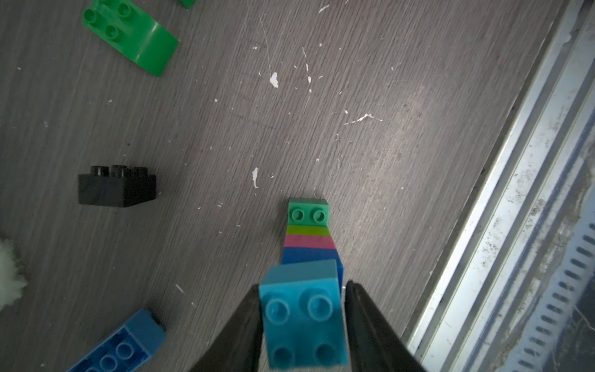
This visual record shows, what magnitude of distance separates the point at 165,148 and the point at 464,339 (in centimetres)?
31.1

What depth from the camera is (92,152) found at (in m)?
0.168

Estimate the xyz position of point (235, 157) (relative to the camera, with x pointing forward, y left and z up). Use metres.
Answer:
(0.172, 0.056, 0.017)

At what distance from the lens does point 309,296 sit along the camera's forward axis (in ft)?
0.247

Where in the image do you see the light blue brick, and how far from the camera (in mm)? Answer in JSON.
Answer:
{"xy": [303, 315], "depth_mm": 75}

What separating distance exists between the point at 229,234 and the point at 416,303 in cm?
17.8

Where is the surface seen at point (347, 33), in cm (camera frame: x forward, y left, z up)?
(16.7, -3.6, 11.0)

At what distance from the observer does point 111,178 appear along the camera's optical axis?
0.459 ft

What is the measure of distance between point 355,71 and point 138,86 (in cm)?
17.5

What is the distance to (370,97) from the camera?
17.2 cm

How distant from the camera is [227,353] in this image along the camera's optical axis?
0.061m

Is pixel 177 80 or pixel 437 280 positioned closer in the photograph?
pixel 177 80

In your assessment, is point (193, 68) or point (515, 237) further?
point (515, 237)

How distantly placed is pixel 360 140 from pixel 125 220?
0.678 ft

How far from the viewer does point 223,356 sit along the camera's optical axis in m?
0.060

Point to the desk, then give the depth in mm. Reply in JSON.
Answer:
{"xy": [354, 128], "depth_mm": 174}

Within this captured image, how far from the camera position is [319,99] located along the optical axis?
0.171 meters

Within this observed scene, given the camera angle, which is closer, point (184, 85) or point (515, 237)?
point (184, 85)

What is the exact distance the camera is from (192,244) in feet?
0.582
